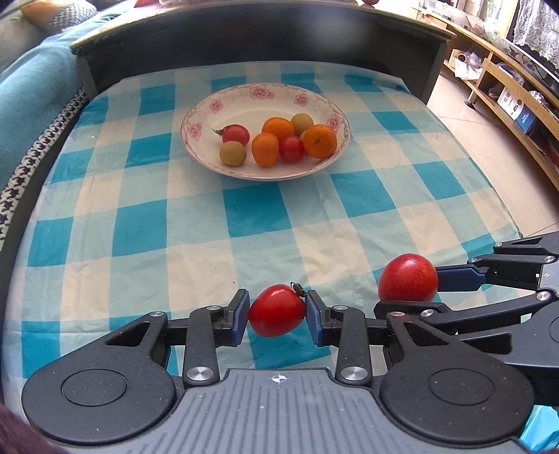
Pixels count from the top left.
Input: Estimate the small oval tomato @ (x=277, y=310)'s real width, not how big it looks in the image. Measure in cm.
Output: Roughly 3.3 cm.
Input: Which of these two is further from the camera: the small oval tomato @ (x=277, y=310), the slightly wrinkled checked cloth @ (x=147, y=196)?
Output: The slightly wrinkled checked cloth is more distant.
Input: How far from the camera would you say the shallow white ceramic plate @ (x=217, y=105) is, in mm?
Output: Its depth is about 289 mm.
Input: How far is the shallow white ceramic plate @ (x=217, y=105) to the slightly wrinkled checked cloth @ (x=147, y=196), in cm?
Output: About 14.4 cm.
